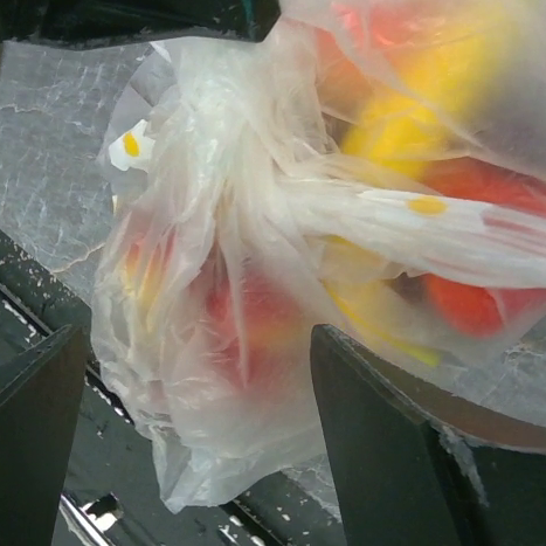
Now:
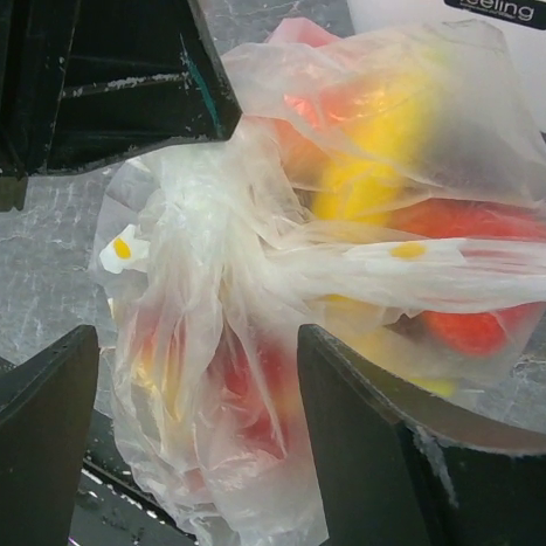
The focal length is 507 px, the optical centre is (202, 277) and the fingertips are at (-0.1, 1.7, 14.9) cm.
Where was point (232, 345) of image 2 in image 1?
[219, 267]
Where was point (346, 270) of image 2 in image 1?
[356, 213]
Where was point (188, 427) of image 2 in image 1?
[158, 339]
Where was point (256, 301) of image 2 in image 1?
[252, 226]
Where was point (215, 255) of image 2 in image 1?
[219, 168]
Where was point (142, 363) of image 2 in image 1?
[125, 266]
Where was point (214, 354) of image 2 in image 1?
[199, 272]
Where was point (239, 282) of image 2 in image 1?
[238, 203]
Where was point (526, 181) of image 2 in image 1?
out of view
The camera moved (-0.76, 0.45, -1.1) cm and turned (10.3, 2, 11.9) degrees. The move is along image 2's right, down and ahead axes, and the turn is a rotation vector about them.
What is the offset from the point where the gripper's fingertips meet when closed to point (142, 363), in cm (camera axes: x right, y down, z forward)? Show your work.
Same point in image 1: (125, 266)
Lens distortion: small
Corrected for the turn = (125, 266) rotated by (-10.3, -2, -11.9) degrees = (115, 376)
Disparity in x = 115 - 142 = -27 px
Pixels from centre = 115 - 202 = -87 px
Depth = (focal length · move right - pixels from centre · move ahead) / disparity = (507 · (-0.76) - (-87) · (-1.1)) / (-27) = (-385.32 - 95.7) / (-27) = -481.02 / (-27) = 17.8 cm
Right of the camera = (x - centre x) · depth / focal length = (142 - 202) · 17.8 / 507 = -2.1 cm
Down from the camera = (y - centre y) · depth / focal length = (363 - 277) · 17.8 / 507 = 3.0 cm
Offset = (right, down, depth) - fingertips = (-2.1, 3.0, 17.8) - (-0.1, 1.7, 14.9) = (-2.0, 1.3, 2.9) cm
Between the fingers? no
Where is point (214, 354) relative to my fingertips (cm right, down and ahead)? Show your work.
Same point in image 1: (199, 272)
Lens distortion: small
Corrected for the turn = (199, 272) rotated by (-10.3, -2, -11.9) degrees = (190, 366)
Disparity in x = 190 - 214 = -24 px
Pixels from centre = 190 - 202 = -12 px
Depth = (focal length · move right - pixels from centre · move ahead) / disparity = (507 · (-0.76) - (-12) · (-1.1)) / (-24) = (-385.32 - 13.2) / (-24) = -398.52 / (-24) = 16.6 cm
Right of the camera = (x - centre x) · depth / focal length = (214 - 202) · 16.6 / 507 = 0.4 cm
Down from the camera = (y - centre y) · depth / focal length = (354 - 277) · 16.6 / 507 = 2.5 cm
Offset = (right, down, depth) - fingertips = (0.4, 2.5, 16.6) - (-0.1, 1.7, 14.9) = (0.5, 0.8, 1.7) cm
Between the fingers? maybe
